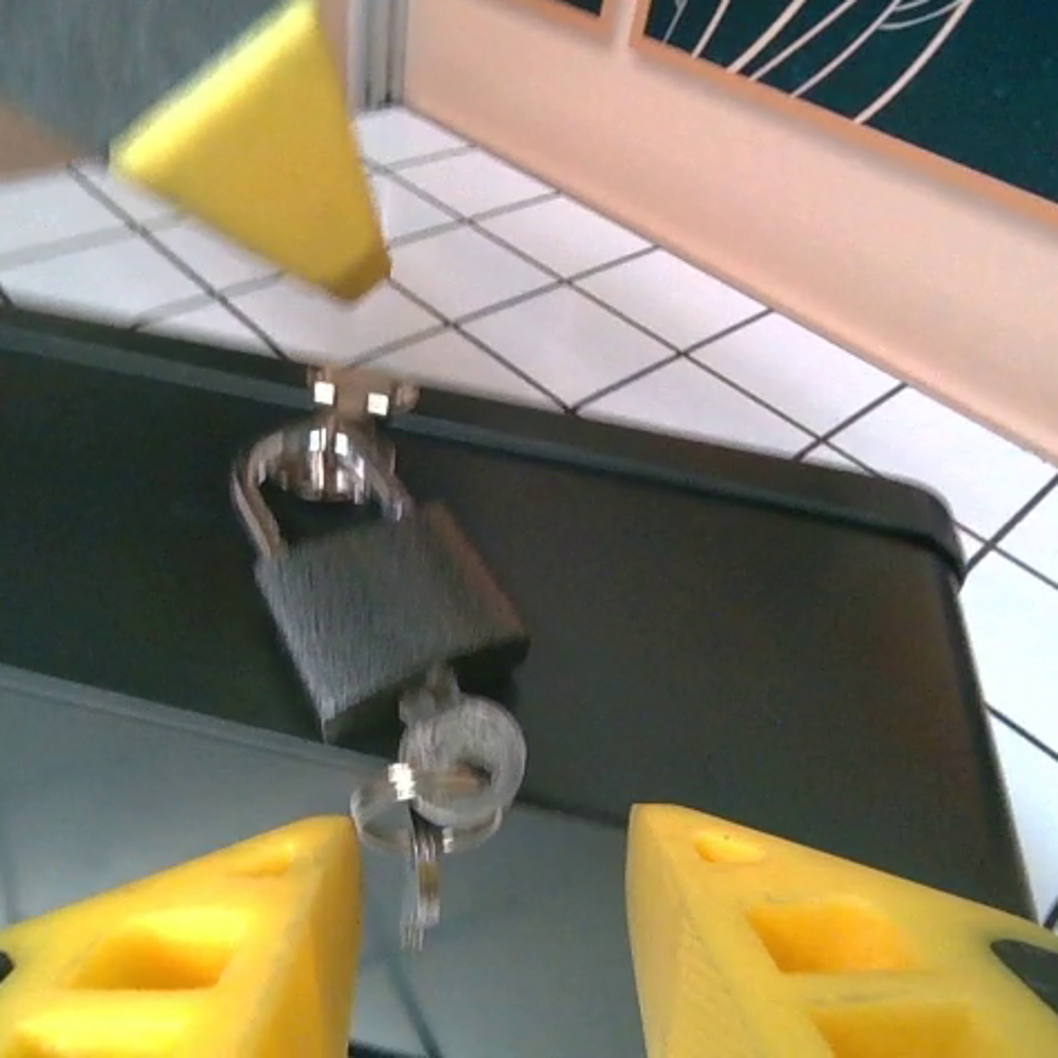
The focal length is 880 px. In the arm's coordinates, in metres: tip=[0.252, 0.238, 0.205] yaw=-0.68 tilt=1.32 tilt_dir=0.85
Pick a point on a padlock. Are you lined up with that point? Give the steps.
Padlock: pixel (393, 623)
Going straight down, the gripper lands at: (469, 938)
Gap right in the image ≈ -0.012 m
Gap up in the image ≈ 0.038 m
Image right, in the arm's axes = (cos(yaw), sin(yaw)) = (cos(-0.68), sin(-0.68)) = (0.778, -0.629)
Image up, in the arm's axes = (-sin(yaw), cos(yaw)) = (0.629, 0.778)
Move = gap right × image right + gap up × image up = -0.012 × (0.778, -0.629) + 0.038 × (0.629, 0.778) = (0.015, 0.037) m
Goal = tip + move = (0.252, 0.238) + (0.015, 0.037) = (0.267, 0.275) m
Length of the move = √(0.015² + 0.037²) = 0.040 m
Lined up (within 0.02 m)? 0.040 ≥ 0.02, so no
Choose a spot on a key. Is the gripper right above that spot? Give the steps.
Key: pixel (467, 757)
Going straight down, the gripper lands at: (469, 938)
Gap right in the image ≈ -0.001 m
Gap up in the image ≈ 0.020 m
Image right, in the arm's axes = (cos(yaw), sin(yaw)) = (cos(-0.68), sin(-0.68)) = (0.778, -0.629)
Image up, in the arm's axes = (-sin(yaw), cos(yaw)) = (0.629, 0.778)
Move = gap right × image right + gap up × image up = -0.001 × (0.778, -0.629) + 0.020 × (0.629, 0.778) = (0.012, 0.016) m
Goal = tip + move = (0.252, 0.238) + (0.012, 0.016) = (0.264, 0.254) m
Length of the move = √(0.012² + 0.016²) = 0.02000 m
Lined up (within 0.02 m)? 0.02000 ≥ 0.02, so no
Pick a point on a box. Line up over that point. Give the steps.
Box: pixel (27, 481)
Going straight down, the gripper lands at: (469, 938)
Gap right in the image ≈ -0.077 m
Gap up in the image ≈ 0.073 m
Image right, in the arm's axes = (cos(yaw), sin(yaw)) = (cos(-0.68), sin(-0.68)) = (0.778, -0.629)
Image up, in the arm's axes = (-sin(yaw), cos(yaw)) = (0.629, 0.778)
Move = gap right × image right + gap up × image up = -0.077 × (0.778, -0.629) + 0.073 × (0.629, 0.778) = (-0.014, 0.105) m
Goal = tip + move = (0.252, 0.238) + (-0.014, 0.105) = (0.238, 0.343) m
Length of the move = √((-0.014)² + 0.105²) = 0.106 m
Already lined up (within 0.02 m)? 0.106 ≥ 0.02, so no
